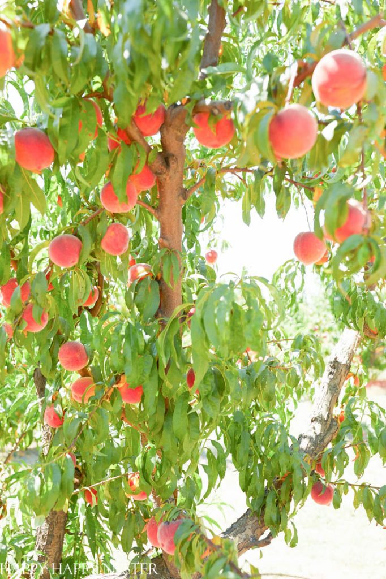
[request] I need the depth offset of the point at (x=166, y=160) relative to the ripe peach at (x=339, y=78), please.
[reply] ~36 centimeters.
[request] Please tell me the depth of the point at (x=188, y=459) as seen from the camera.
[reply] ~150 centimeters.
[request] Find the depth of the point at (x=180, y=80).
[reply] ~111 centimeters.
